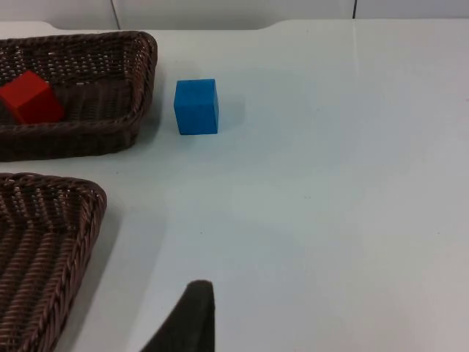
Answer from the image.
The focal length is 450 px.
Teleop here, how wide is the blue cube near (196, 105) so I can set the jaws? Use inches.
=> 2.1 inches.
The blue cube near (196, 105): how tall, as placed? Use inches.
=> 2.0 inches.
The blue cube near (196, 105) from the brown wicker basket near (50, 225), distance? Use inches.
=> 8.3 inches.
